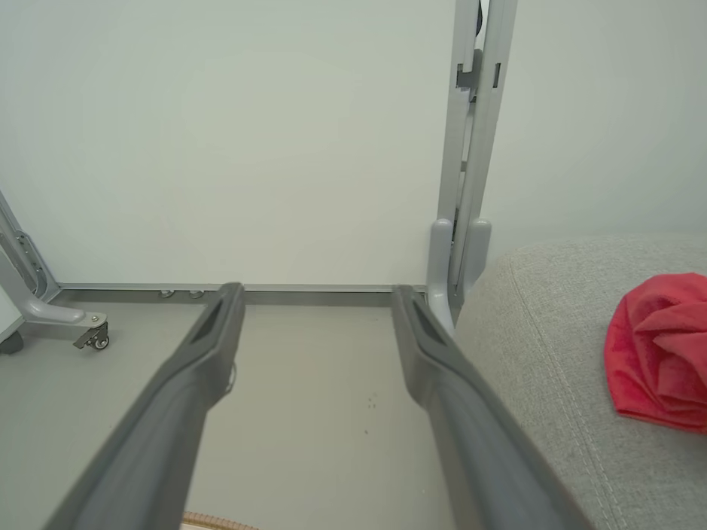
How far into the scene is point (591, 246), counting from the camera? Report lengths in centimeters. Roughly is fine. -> 45 centimeters
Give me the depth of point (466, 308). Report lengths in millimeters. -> 527 millimeters
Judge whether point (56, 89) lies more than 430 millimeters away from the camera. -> Yep
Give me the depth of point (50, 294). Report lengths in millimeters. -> 899 millimeters
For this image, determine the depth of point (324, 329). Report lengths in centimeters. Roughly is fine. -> 87 centimeters
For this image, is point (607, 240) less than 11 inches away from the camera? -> Nope
